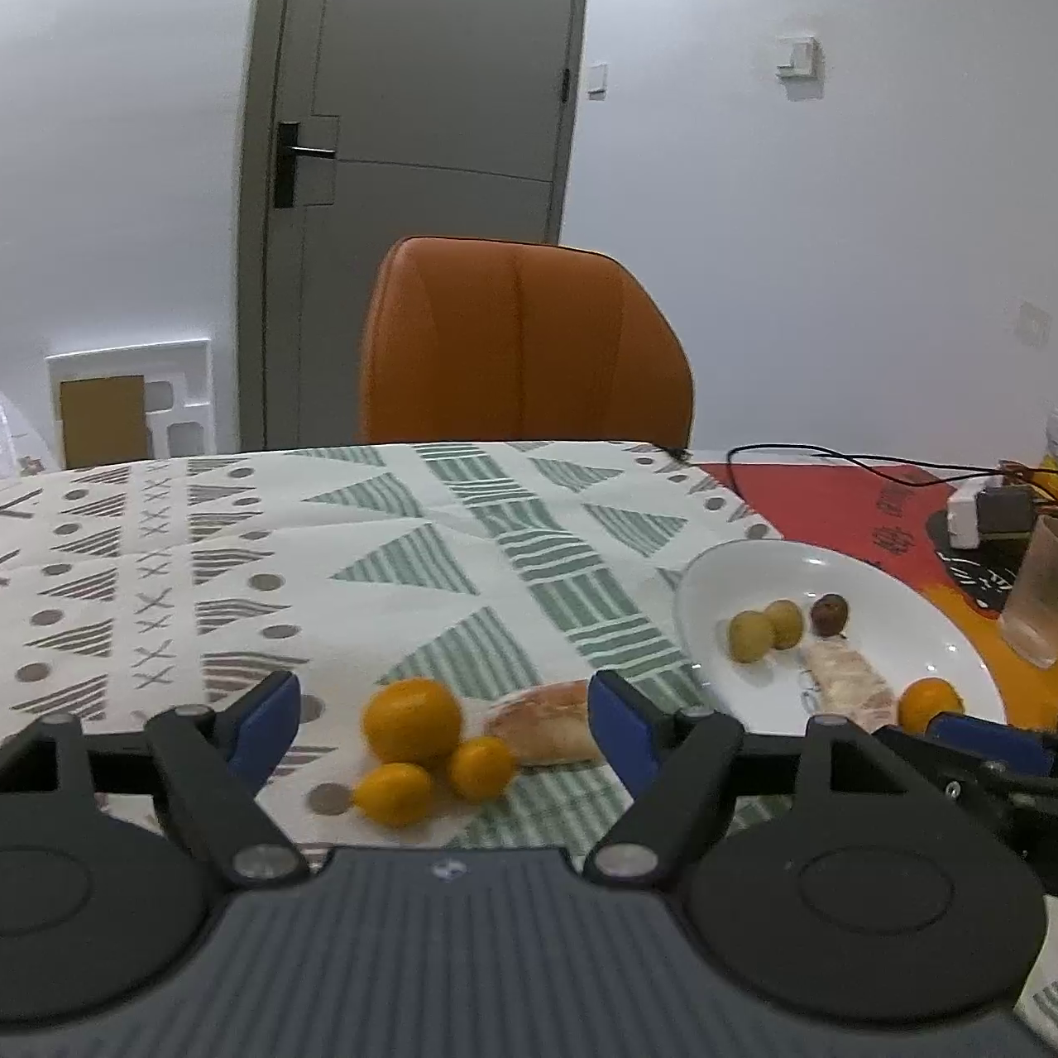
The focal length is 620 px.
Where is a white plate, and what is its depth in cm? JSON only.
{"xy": [905, 638], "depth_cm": 29.0}
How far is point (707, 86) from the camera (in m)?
0.932
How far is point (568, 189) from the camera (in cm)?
151.2
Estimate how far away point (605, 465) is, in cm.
50.1
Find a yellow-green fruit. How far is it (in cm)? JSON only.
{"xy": [749, 630], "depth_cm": 28.4}
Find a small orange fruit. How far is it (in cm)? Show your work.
Location: (413, 720)
Opposite edges: (361, 720), (461, 720)
Apparent span = 461 - 361 = 100 px
Physical span ≈ 3.8 cm
Depth = focal length · physical span / apparent span = 620 · 3.8 / 100 = 23.6 cm
